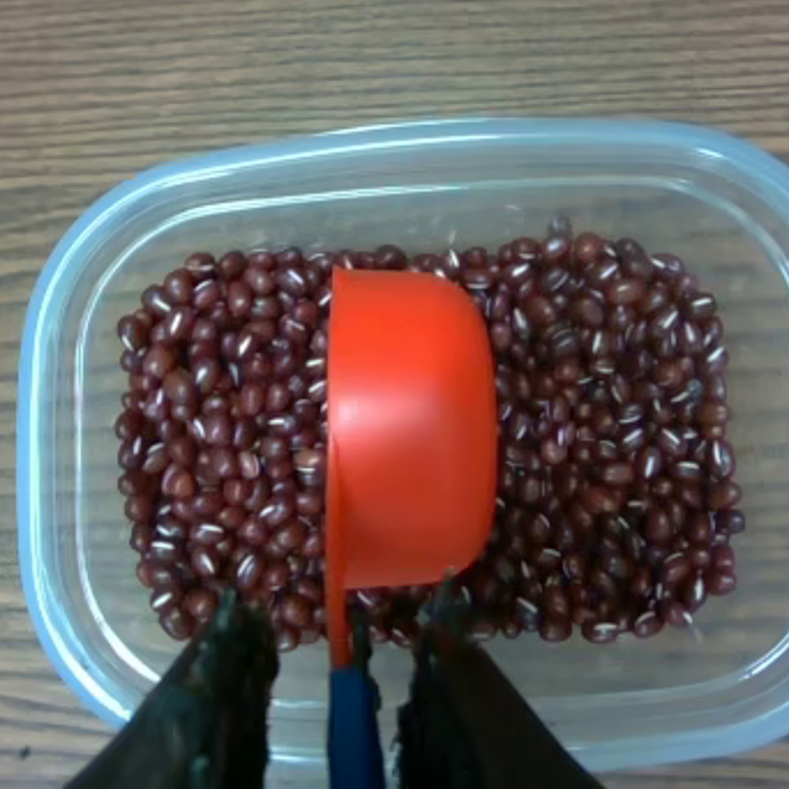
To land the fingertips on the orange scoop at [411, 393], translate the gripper 10 mm to the right, 13 mm up and 46 mm forward.
